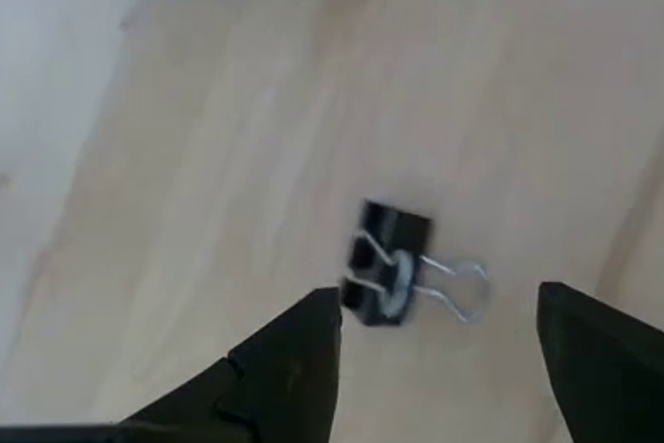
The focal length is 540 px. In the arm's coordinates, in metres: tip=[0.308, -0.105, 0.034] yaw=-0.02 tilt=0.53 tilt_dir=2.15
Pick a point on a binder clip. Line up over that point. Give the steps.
Binder clip: pixel (389, 260)
Where the gripper would land: (472, 287)
Gap right in the picture ~ -0.022 m
Gap up in the picture ~ 0.008 m
Picture right, in the arm's axes = (cos(yaw), sin(yaw)) = (cos(-0.02), sin(-0.02)) = (1.000, -0.020)
Picture up, in the arm's axes = (-sin(yaw), cos(yaw)) = (0.020, 1.000)
Move = gap right * picture right + gap up * picture up = -0.022 * (1.000, -0.020) + 0.008 * (0.020, 1.000) = (-0.022, 0.008) m
Goal = tip + move = (0.308, -0.105) + (-0.022, 0.008) = (0.286, -0.097) m
Distance to move = sqrt((-0.022)**2 + 0.008**2) = 0.023 m
Lined up already (within 0.02 m)? 0.023 >= 0.02, so no
